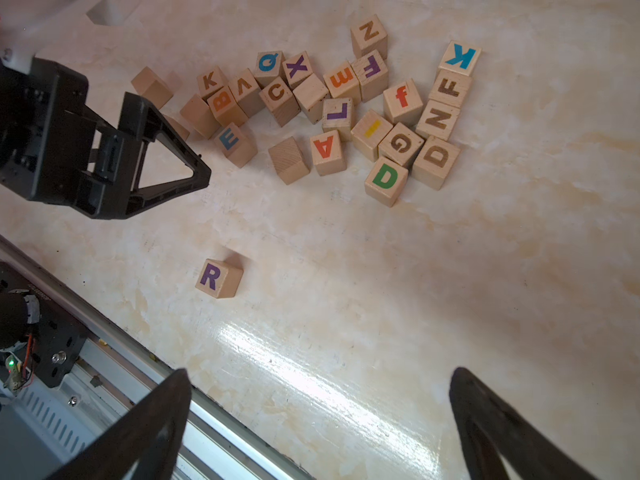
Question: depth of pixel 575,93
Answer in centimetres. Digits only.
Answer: 25.1

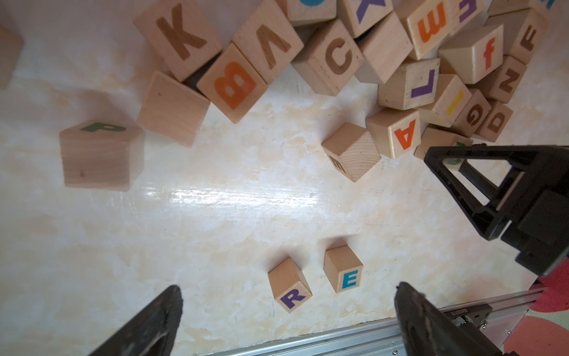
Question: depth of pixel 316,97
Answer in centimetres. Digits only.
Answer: 16.4

